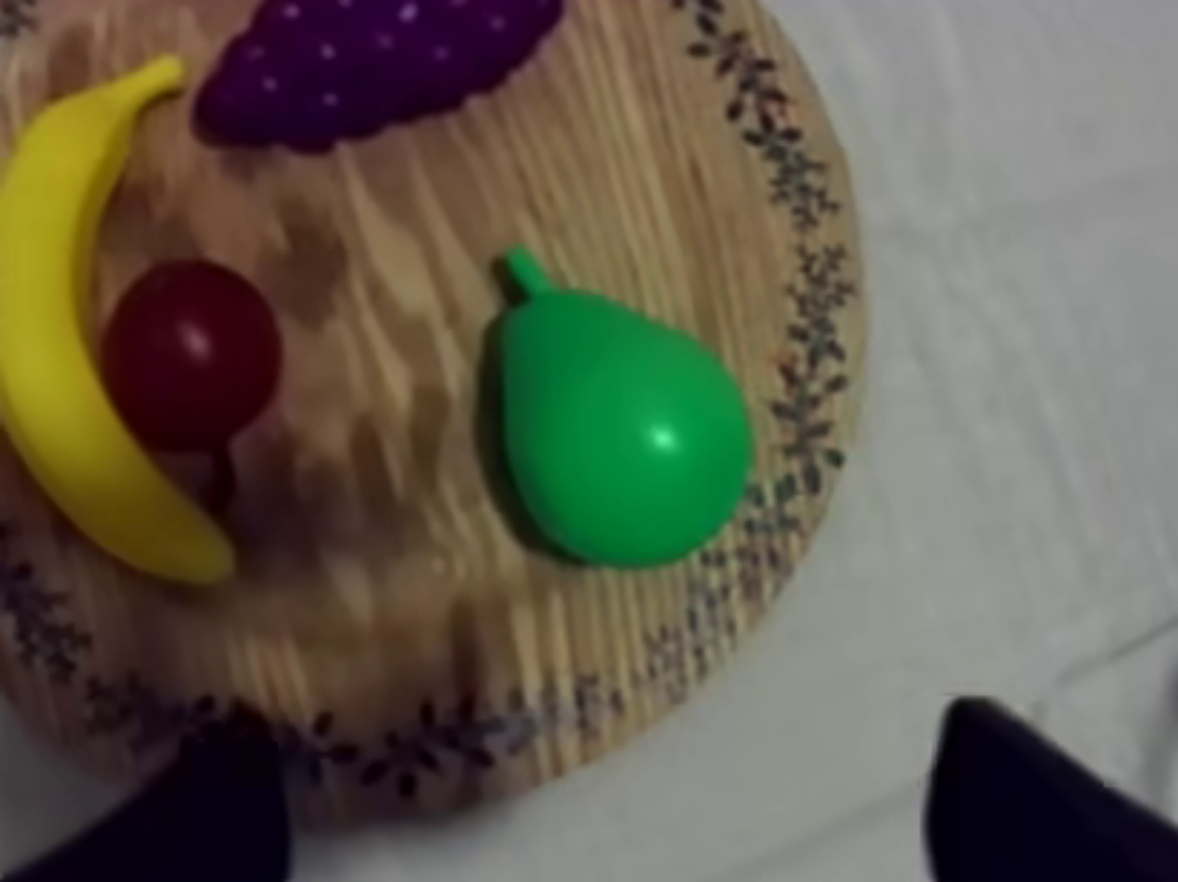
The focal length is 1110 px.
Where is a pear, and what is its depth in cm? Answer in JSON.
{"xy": [620, 428], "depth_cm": 29.1}
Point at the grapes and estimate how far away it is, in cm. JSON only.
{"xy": [376, 32], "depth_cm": 29.7}
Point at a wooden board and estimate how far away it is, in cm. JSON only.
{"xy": [388, 637], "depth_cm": 33.0}
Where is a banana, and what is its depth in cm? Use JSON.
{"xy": [50, 393], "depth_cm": 27.3}
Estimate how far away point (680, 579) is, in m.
0.349
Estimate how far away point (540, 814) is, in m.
0.341
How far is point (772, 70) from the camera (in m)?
0.363
